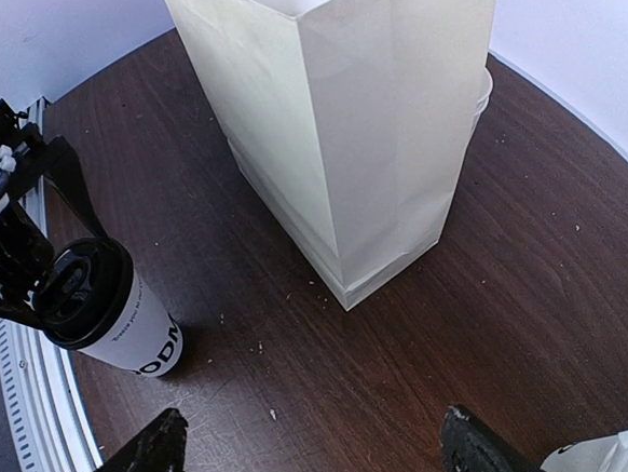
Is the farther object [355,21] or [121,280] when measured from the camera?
[121,280]

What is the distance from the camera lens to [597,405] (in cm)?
23.9

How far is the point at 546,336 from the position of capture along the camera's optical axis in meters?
0.28

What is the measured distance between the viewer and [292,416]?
28.2 centimetres

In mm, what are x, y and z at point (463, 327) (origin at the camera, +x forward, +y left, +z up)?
(299, -132, -81)

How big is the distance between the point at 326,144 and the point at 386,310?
0.21 m

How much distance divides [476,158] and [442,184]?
173mm

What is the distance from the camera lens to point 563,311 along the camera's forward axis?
288 mm

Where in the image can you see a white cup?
(605, 467)

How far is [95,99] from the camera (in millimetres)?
567

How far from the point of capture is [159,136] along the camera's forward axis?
47.6 cm

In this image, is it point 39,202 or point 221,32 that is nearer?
point 221,32

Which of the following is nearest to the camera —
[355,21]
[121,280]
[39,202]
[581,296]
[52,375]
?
[355,21]

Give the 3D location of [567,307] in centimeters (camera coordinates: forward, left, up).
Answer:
(29.0, -24.3, -6.8)

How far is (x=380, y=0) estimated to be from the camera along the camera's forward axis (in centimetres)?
10.8

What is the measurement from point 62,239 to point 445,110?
0.47 meters

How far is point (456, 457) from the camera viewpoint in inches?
3.16

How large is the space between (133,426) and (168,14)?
2.560 feet
